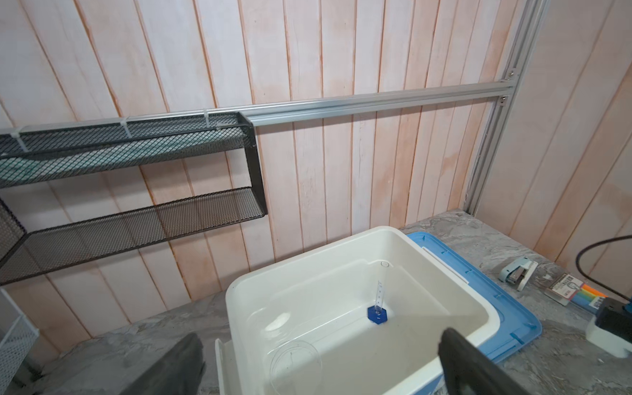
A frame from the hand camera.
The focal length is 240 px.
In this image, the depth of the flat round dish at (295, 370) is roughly 41.8 cm.
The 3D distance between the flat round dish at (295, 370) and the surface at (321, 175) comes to 37.4 cm.
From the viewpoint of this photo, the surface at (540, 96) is 63.7 cm away.
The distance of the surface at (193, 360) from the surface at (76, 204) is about 47.4 cm.
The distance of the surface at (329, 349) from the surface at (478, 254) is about 48.3 cm.
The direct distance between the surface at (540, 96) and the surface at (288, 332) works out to 83.4 cm.
